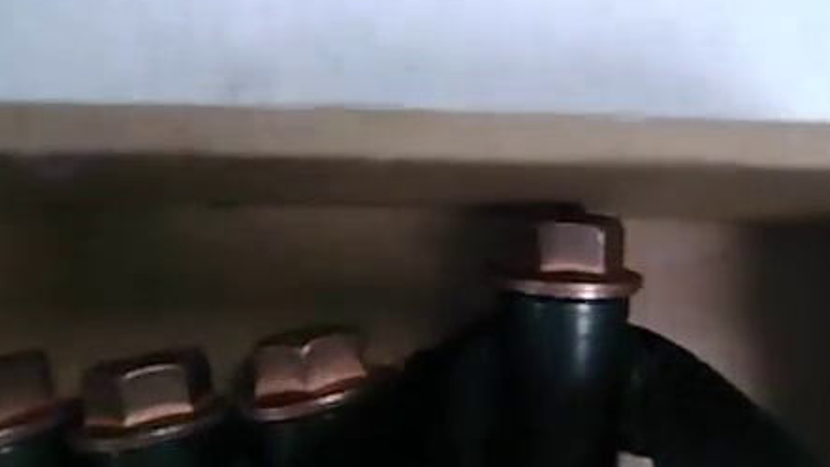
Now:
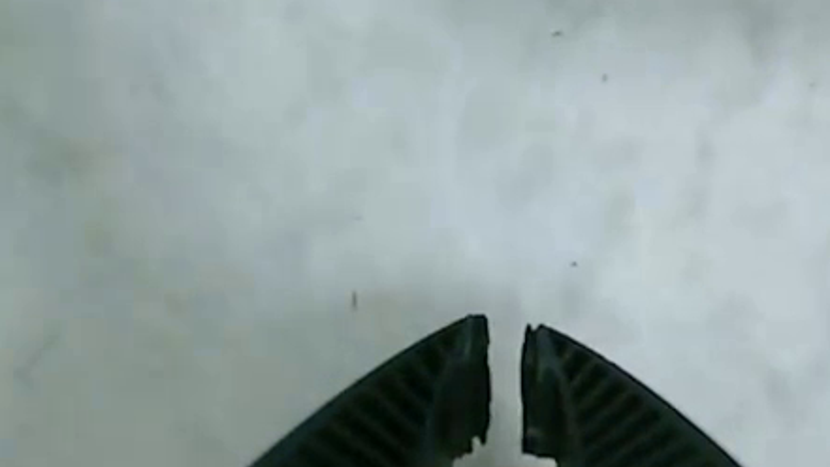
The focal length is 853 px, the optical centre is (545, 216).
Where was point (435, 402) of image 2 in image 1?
on the gripper
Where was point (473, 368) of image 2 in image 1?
on the gripper
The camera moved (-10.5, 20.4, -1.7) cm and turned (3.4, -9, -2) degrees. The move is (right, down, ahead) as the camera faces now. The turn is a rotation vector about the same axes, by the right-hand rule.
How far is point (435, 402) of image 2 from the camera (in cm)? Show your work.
In image 1: it moves with the camera, so can't triangulate
Depth ≈ 11.3 cm
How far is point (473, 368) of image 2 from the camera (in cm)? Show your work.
In image 1: it moves with the camera, so can't triangulate
Depth ≈ 12.2 cm
